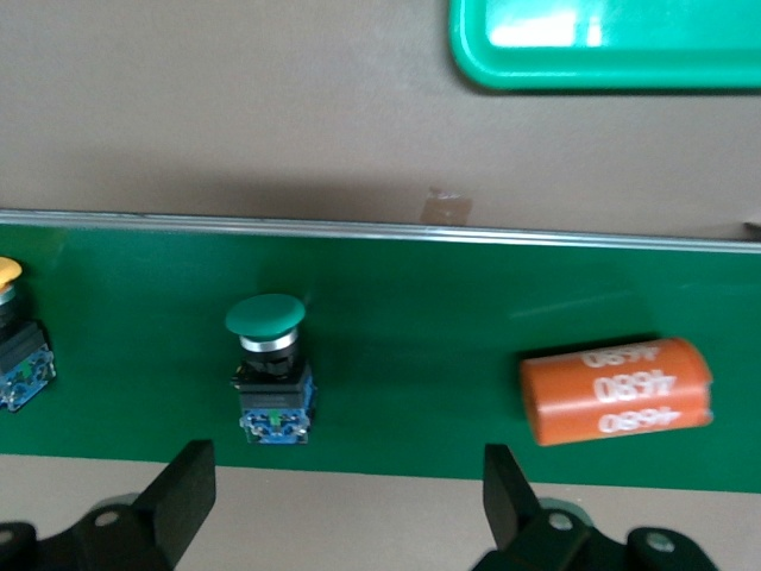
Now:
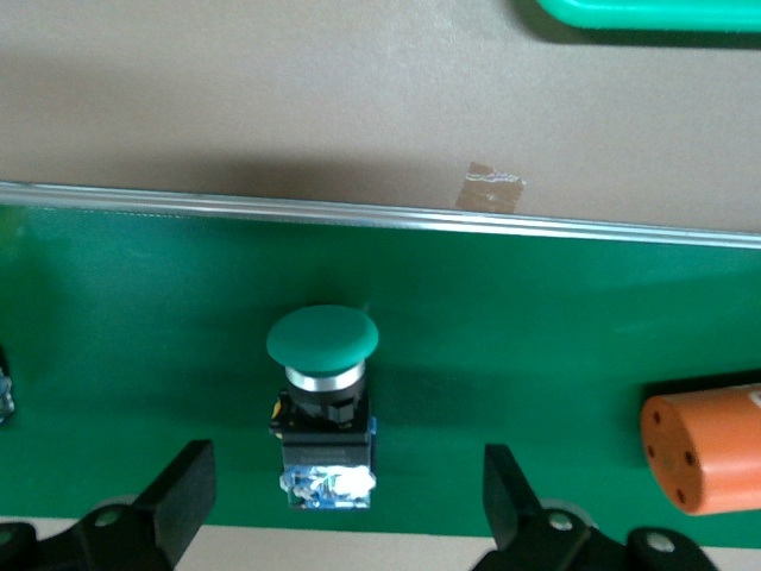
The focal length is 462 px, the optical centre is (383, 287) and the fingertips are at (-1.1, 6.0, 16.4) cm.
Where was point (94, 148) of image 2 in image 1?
[126, 183]
